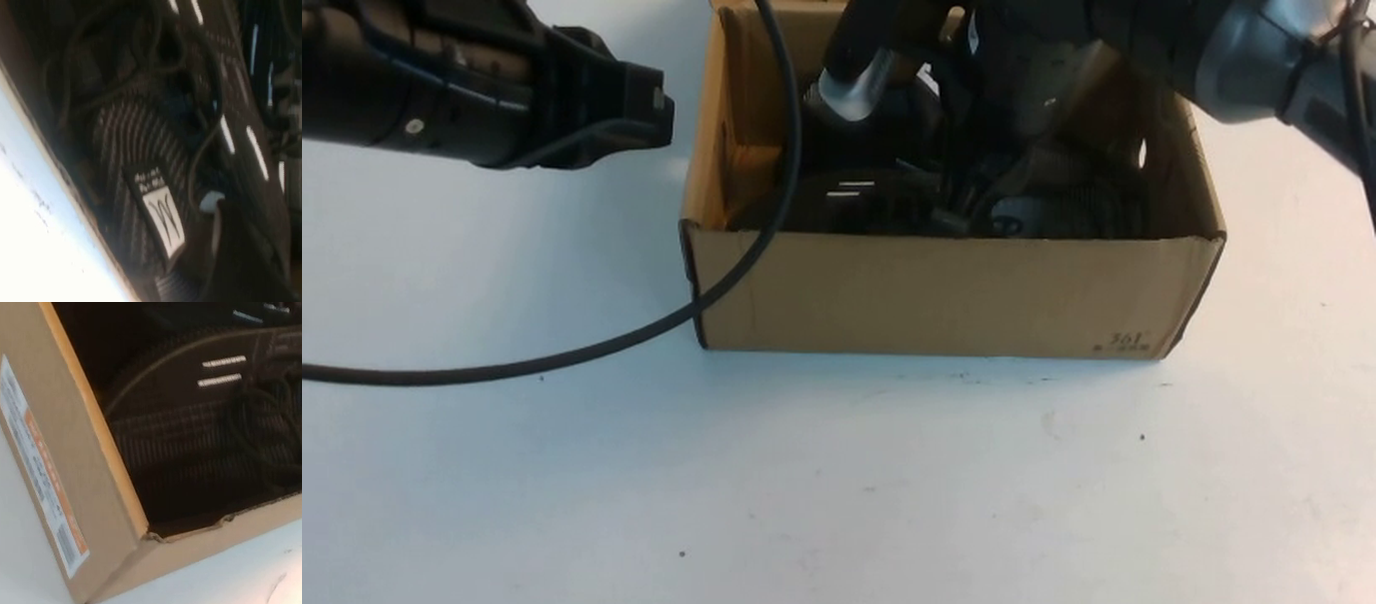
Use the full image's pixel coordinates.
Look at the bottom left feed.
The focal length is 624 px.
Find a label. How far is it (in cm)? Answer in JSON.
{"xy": [41, 467], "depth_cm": 30.5}
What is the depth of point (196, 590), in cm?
37.1
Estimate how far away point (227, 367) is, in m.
0.34
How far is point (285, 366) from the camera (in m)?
0.35
